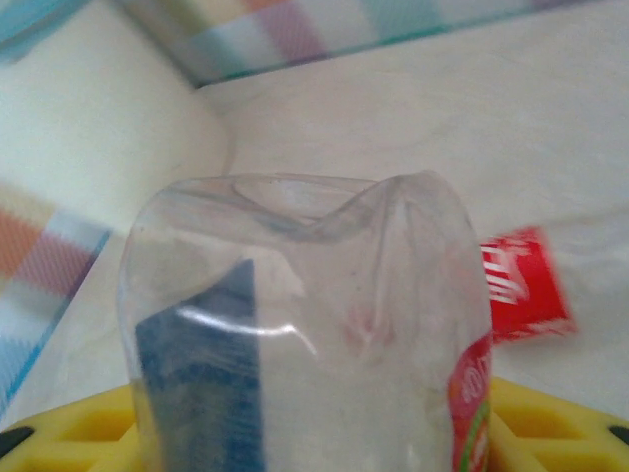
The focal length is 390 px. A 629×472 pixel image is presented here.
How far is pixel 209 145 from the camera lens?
1.698 ft

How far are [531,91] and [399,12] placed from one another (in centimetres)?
20.8

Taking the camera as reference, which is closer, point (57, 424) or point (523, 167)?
point (57, 424)

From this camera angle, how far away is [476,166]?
12.77 inches

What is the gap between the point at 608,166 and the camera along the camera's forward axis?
266 mm

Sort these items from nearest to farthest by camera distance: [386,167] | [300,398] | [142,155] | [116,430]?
[300,398], [116,430], [386,167], [142,155]

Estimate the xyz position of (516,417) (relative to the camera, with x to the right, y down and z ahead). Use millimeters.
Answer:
(36, 33, 70)

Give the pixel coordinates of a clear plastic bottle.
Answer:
(308, 338)

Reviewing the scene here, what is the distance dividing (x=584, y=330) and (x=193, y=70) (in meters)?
0.751

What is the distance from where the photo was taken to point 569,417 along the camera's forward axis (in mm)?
65

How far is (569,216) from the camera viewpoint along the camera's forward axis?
0.265 m

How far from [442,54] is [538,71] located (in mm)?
108

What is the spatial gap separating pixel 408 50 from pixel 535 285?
1.104 feet

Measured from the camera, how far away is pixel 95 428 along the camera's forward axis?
0.069 meters

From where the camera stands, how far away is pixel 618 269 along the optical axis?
9.25 inches

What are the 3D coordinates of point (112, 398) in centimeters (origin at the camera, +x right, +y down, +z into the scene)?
(-3.8, 3.0, 7.2)

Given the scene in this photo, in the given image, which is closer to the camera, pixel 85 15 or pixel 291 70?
pixel 85 15

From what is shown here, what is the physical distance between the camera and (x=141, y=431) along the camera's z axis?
0.063 meters
